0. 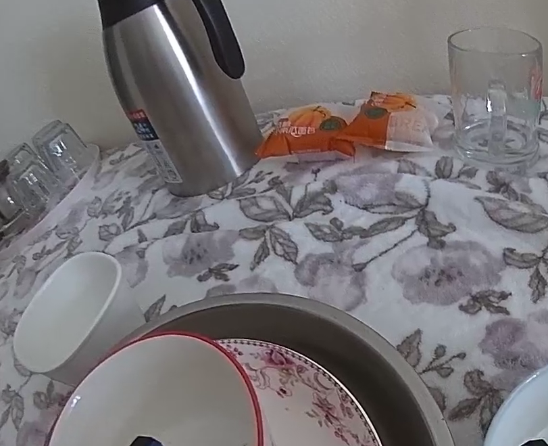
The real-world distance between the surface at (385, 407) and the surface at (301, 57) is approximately 48.4 cm.
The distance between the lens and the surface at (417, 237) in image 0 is 30.4 cm.
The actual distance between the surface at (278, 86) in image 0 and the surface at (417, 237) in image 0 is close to 35.5 cm.
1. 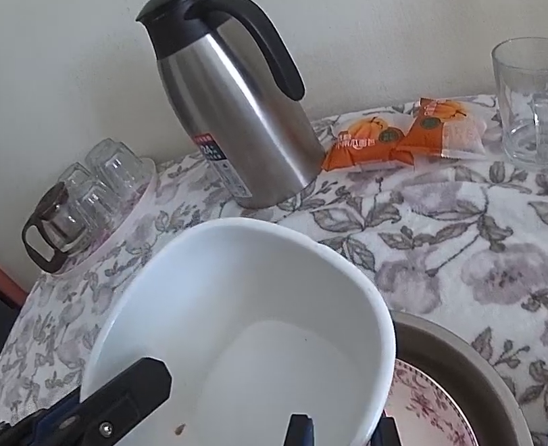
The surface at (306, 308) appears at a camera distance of 16.0 cm.
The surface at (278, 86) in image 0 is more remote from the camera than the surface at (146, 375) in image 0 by 38.6 cm.
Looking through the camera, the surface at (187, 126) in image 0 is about 41.7 cm away.
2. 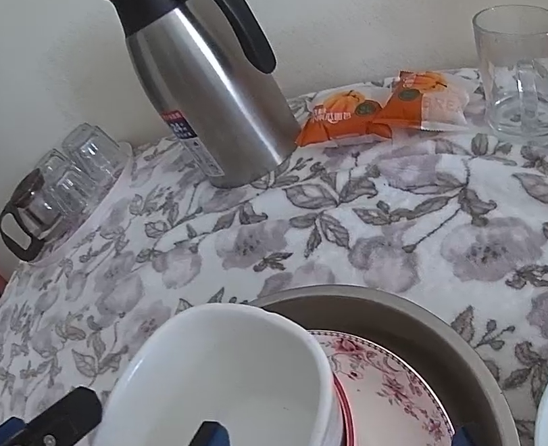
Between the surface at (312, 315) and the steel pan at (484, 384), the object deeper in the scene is the surface at (312, 315).
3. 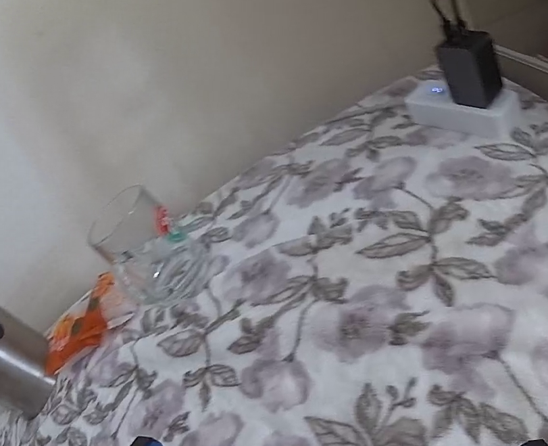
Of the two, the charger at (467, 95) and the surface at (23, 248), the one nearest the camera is the charger at (467, 95).
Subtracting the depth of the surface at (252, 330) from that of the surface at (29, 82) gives 12.7 cm.
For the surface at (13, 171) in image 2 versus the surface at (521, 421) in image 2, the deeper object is the surface at (13, 171) in image 2.
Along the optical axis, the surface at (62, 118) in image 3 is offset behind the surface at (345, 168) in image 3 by 7.0 cm.
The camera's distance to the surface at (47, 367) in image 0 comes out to 25.3 cm.
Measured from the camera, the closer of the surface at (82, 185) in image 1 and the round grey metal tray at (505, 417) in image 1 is the round grey metal tray at (505, 417) in image 1.
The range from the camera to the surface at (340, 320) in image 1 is 14.2 cm.
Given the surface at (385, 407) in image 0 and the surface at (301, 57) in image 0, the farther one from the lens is the surface at (301, 57) in image 0.
